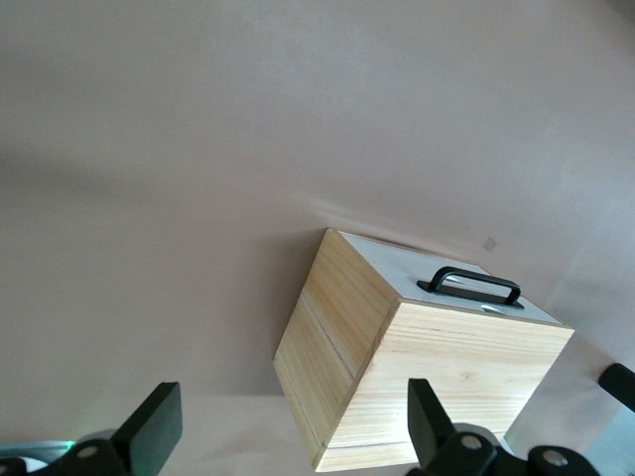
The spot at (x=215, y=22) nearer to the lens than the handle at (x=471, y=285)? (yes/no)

Yes

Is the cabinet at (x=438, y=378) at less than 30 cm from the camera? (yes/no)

No

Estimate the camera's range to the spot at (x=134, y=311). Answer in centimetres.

Roughly 52.5 cm

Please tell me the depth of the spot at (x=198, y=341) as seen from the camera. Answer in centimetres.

Roughly 58.4 cm

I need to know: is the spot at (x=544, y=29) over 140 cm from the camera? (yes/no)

No

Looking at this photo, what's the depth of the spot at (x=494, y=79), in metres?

Roughly 0.571 m

